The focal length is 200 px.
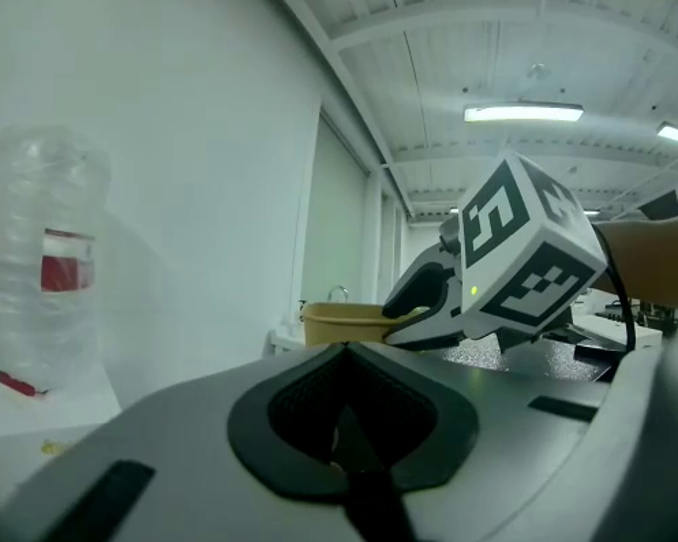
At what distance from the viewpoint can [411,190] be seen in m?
3.828

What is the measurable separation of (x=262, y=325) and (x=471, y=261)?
0.998m

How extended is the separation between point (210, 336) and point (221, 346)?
0.229ft

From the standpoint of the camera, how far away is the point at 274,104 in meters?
0.859

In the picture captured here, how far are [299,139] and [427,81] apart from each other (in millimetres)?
1418

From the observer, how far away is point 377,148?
2.404 meters

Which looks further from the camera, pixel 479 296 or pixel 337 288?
pixel 337 288

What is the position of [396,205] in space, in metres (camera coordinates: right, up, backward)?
(1.097, 1.236, -3.700)

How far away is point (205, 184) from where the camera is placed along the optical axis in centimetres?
63.3

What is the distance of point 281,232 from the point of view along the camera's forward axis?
1.048 meters

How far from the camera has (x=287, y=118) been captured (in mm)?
963

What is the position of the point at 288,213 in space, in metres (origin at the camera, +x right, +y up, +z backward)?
(-0.278, 0.311, -1.077)

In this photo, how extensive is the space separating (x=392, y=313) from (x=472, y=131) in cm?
283.3

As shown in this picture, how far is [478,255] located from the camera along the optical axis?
104 millimetres

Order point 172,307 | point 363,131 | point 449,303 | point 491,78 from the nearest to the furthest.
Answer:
point 449,303, point 172,307, point 491,78, point 363,131

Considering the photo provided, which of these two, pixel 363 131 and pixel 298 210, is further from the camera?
pixel 363 131

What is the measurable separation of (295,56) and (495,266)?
64.98 inches

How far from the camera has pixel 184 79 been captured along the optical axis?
1.445 ft

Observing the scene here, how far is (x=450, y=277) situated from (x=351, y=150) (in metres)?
2.446

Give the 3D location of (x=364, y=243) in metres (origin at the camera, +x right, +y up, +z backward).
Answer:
(0.348, 0.363, -2.713)

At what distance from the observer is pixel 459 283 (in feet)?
0.514

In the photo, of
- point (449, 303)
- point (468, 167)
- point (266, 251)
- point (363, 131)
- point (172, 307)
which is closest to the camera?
point (449, 303)
